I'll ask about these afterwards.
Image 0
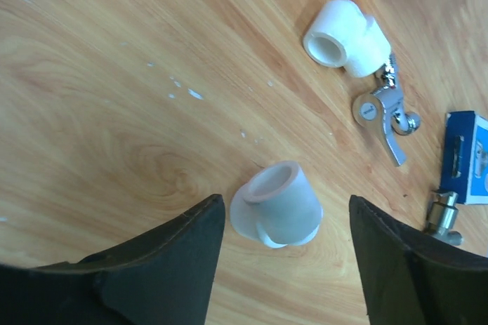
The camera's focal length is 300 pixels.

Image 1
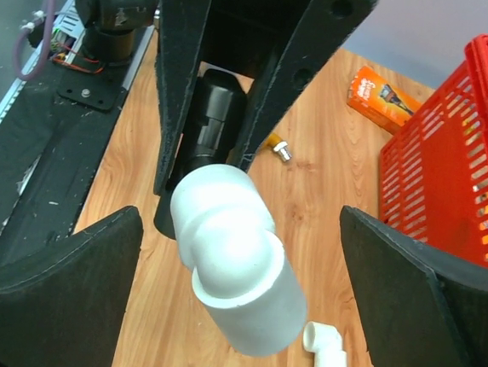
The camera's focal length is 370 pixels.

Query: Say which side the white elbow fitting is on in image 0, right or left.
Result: right
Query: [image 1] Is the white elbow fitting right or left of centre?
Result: right
